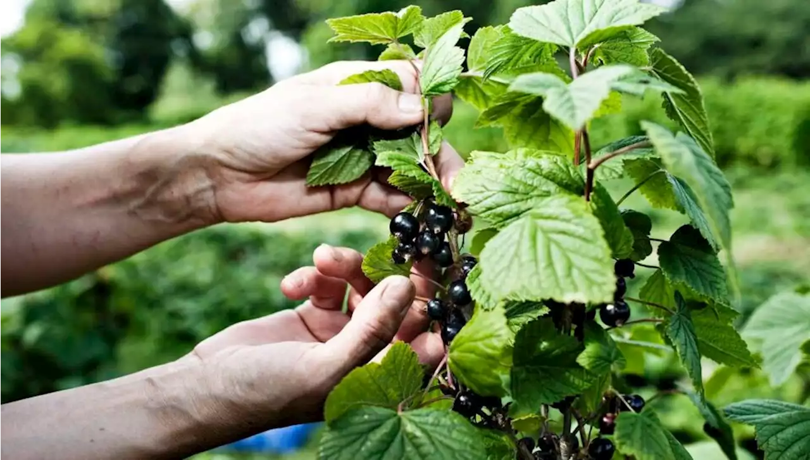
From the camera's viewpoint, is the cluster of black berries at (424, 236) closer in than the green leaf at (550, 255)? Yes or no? No
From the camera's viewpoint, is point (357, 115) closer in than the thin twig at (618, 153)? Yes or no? No
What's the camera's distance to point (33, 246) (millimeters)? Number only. 1090
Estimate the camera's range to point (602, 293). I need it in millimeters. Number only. 600
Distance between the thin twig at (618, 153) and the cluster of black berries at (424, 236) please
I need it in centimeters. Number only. 14
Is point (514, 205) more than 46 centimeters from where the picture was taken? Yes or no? Yes
